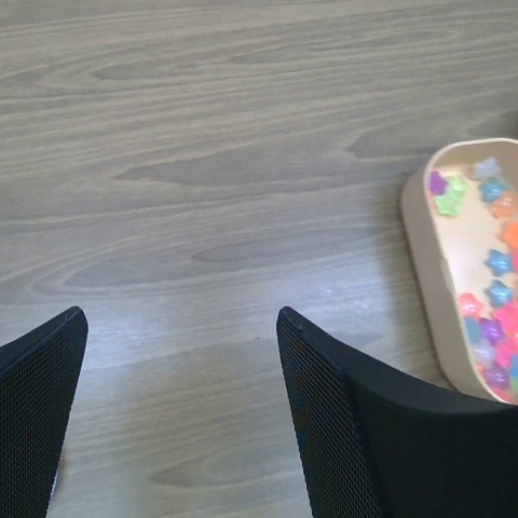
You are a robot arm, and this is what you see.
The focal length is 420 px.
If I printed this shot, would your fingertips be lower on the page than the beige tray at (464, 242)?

Yes.

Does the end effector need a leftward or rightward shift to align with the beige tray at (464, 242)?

Right, that's it.

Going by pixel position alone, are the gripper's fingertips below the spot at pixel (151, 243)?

Yes.

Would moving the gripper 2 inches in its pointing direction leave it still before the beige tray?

yes

